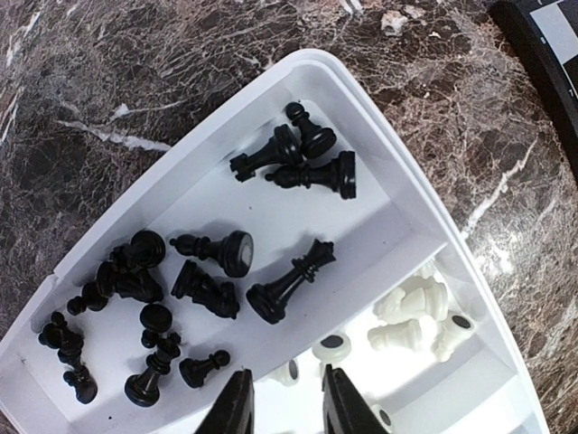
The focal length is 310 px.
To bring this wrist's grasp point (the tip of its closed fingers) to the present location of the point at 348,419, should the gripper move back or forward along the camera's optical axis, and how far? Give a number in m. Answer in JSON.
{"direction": "back", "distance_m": 0.029}

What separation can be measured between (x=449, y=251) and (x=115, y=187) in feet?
0.503

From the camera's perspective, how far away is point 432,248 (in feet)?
0.332

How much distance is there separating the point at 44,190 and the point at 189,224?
0.100 m

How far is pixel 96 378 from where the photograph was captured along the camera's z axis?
0.147 metres

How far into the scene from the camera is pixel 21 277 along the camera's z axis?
0.496ft

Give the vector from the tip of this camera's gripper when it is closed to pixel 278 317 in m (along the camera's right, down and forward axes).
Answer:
(-0.004, -0.013, 0.031)

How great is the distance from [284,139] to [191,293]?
0.074 meters

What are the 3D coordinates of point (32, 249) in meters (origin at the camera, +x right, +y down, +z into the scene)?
(-0.155, 0.019, 0.149)

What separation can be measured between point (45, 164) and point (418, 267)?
7.75 inches

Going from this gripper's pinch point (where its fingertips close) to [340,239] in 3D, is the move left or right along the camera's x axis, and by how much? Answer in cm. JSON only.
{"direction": "right", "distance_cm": 2.3}

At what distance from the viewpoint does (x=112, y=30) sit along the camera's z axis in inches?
5.30

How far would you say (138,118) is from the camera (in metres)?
0.138

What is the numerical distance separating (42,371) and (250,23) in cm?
25.1

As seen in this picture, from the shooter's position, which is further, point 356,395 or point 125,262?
point 125,262

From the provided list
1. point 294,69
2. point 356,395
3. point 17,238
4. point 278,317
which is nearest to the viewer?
point 356,395

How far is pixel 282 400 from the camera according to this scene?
5.46 inches

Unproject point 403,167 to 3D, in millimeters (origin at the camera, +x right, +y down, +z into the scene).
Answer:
(39, -16, 93)

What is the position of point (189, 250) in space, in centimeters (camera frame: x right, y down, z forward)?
(-3.9, 1.3, 12.8)

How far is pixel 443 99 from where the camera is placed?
0.127m

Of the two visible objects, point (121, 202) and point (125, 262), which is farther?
point (125, 262)

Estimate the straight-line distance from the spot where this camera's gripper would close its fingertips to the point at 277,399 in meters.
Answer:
0.060

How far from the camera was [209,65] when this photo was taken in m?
0.133

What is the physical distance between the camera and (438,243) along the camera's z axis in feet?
0.328

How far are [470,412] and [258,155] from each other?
0.148 m

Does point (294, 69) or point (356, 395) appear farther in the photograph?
point (294, 69)

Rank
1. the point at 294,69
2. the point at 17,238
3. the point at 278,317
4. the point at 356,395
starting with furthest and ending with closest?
the point at 17,238 > the point at 278,317 > the point at 294,69 > the point at 356,395
